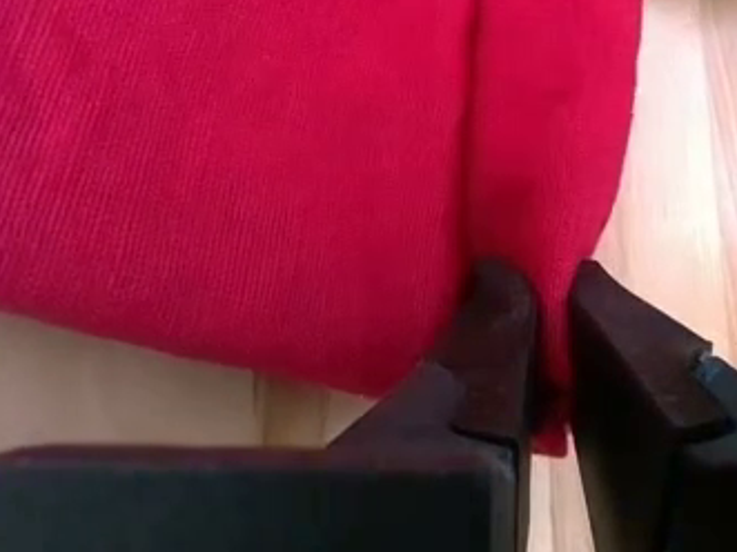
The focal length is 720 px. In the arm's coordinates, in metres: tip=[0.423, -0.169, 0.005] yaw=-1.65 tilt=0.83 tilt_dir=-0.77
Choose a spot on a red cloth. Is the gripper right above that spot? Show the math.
Red cloth: at (199, 21)
Spot straight below the gripper: (526, 311)
Offset right in the picture ≈ -0.053 m
Offset up in the picture ≈ 0.033 m
Picture right, in the arm's axes = (cos(yaw), sin(yaw)) = (cos(-1.65), sin(-1.65)) = (-0.079, -0.997)
Picture up, in the arm's axes = (-sin(yaw), cos(yaw)) = (0.997, -0.079)
Move = offset right × picture right + offset up × picture up = -0.053 × (-0.079, -0.997) + 0.033 × (0.997, -0.079) = (0.037, 0.050) m
New position = tip + move = (0.423, -0.169) + (0.037, 0.050) = (0.460, -0.119) m
Length of the move = √(0.037² + 0.050²) = 0.062 m
Lined up (within 0.02 m)? 0.062 ≥ 0.02, so no
